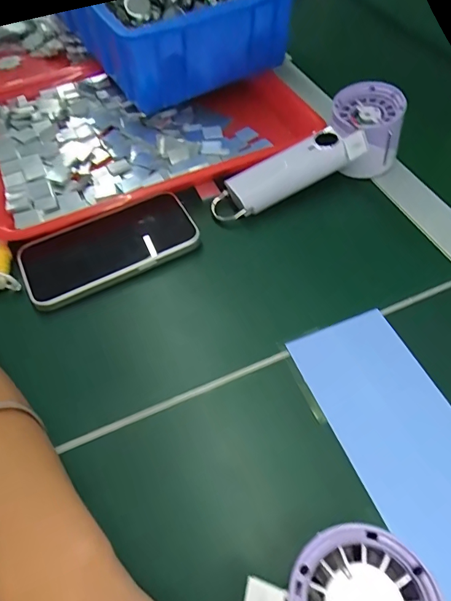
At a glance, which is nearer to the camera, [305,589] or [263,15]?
[305,589]

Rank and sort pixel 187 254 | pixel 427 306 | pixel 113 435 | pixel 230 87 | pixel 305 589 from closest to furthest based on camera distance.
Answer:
pixel 305 589
pixel 113 435
pixel 427 306
pixel 187 254
pixel 230 87

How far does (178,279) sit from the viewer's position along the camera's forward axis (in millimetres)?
381

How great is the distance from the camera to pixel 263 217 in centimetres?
39.4

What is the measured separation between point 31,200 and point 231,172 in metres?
0.187

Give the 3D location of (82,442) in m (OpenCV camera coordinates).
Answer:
(-0.096, 0.095, 0.286)

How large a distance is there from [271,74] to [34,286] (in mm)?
355

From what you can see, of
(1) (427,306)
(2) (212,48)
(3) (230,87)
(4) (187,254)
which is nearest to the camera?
(1) (427,306)

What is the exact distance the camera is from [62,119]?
1.531 feet

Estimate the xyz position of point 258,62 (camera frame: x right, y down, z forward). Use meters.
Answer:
(0.037, -0.266, 0.478)

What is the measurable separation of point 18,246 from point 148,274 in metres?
0.112

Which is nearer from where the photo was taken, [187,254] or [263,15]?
[187,254]

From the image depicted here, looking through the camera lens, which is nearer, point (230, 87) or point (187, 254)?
point (187, 254)

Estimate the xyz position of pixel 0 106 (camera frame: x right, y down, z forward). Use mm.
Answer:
(-240, -208, 457)

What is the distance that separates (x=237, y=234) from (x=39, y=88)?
0.295m

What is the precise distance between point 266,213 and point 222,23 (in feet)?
0.626

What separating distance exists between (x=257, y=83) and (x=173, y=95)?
0.330 feet

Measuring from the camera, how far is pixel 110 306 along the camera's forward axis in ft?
1.215

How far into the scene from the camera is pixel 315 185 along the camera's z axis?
1.314 ft

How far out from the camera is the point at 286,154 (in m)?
0.393

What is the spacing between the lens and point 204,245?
1.246 ft

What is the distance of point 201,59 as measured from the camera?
439 millimetres

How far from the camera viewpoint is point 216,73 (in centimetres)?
46.3
